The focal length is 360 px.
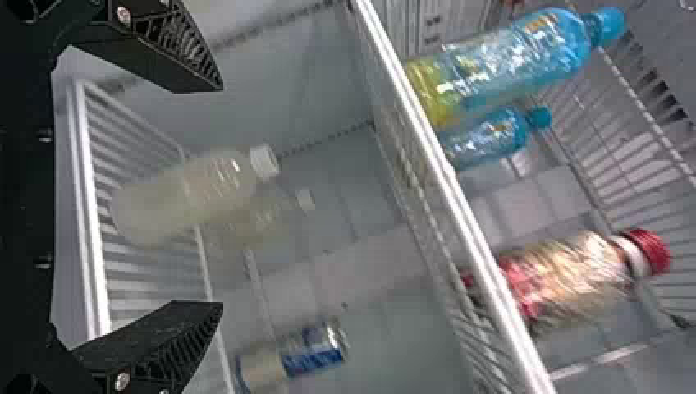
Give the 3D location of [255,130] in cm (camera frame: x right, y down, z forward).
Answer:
(-15.0, -9.9, 54.3)

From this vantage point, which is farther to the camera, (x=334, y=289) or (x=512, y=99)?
(x=334, y=289)

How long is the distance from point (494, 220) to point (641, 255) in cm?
31.0

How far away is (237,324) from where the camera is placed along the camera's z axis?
0.511m

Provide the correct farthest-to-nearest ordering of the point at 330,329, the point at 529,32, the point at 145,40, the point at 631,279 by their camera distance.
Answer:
the point at 330,329, the point at 529,32, the point at 631,279, the point at 145,40

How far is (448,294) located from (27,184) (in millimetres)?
522

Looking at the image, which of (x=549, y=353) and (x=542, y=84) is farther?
(x=549, y=353)

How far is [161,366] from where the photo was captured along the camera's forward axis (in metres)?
0.124

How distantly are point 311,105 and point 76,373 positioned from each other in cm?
48.5

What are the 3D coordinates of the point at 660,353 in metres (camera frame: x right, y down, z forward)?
(0.401, 0.207, 0.463)

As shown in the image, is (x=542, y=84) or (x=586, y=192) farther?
(x=586, y=192)

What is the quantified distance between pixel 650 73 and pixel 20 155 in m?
0.804

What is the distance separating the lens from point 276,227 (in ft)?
1.547

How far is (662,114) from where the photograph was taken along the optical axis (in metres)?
0.580

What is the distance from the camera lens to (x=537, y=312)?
250 mm

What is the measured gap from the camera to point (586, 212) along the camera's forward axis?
558 mm

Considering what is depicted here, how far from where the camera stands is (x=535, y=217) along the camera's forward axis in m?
0.562

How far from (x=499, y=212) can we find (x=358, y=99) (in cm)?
29.0

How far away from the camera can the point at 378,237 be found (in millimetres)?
590

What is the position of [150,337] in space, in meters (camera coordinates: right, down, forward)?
(-0.075, 0.052, 0.130)

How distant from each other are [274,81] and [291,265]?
311mm

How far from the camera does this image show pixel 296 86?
47.9 centimetres

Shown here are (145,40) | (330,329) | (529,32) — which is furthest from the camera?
(330,329)
